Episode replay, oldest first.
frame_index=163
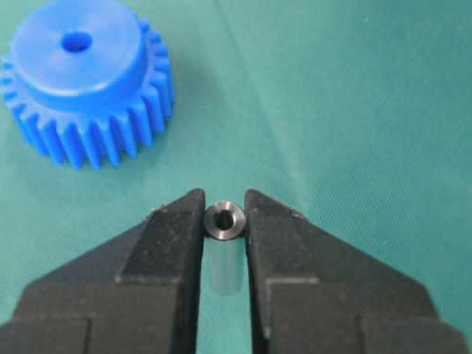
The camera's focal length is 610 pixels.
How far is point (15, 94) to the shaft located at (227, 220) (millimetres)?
Around 169 millimetres.
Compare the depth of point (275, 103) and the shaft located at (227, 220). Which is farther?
Point (275, 103) is further.
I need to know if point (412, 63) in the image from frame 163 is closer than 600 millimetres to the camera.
Yep
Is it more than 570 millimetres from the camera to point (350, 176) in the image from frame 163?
Nope
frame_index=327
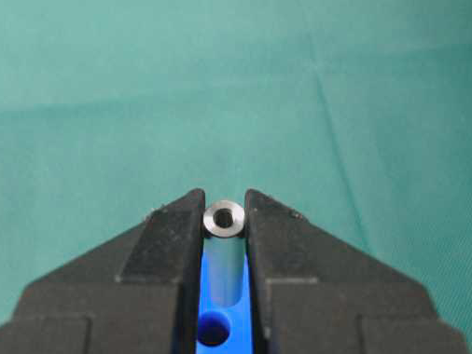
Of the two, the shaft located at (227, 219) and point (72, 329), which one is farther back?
The shaft located at (227, 219) is farther.
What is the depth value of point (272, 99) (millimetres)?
Estimated at 337 millimetres.
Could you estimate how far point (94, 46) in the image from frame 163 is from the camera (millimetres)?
Roughly 270 millimetres from the viewpoint.
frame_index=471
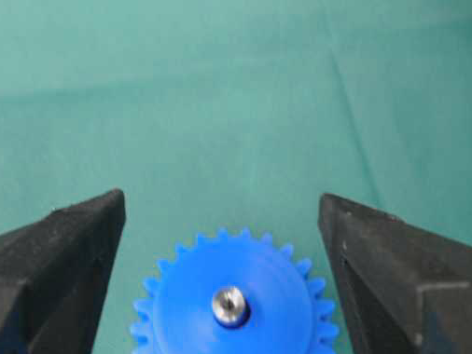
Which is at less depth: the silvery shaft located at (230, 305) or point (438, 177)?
The silvery shaft located at (230, 305).
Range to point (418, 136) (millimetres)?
I'd say 308 millimetres.
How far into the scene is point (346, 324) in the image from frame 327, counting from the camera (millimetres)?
It's about 84 millimetres away.
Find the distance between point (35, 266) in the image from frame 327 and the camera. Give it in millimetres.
284 millimetres.
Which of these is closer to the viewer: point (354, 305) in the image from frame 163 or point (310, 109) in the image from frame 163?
The nearer one is point (354, 305) in the image from frame 163.
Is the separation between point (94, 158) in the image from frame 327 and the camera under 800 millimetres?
Yep
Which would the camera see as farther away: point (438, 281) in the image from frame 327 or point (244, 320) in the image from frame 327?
I think point (438, 281) in the image from frame 327.
